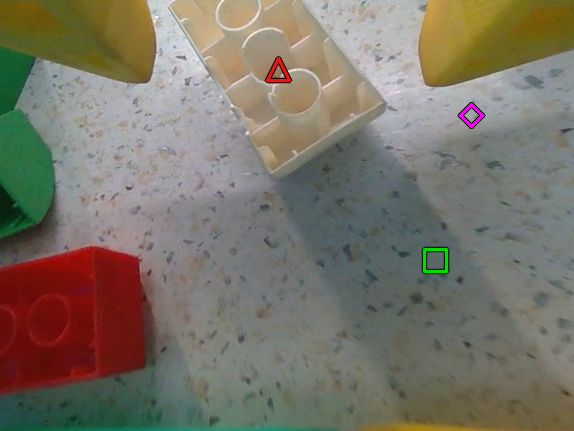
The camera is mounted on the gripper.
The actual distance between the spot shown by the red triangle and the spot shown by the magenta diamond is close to 0.055 meters.
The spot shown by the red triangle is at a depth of 0.106 meters.
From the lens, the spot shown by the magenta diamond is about 0.112 meters away.
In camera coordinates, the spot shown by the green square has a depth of 0.105 meters.
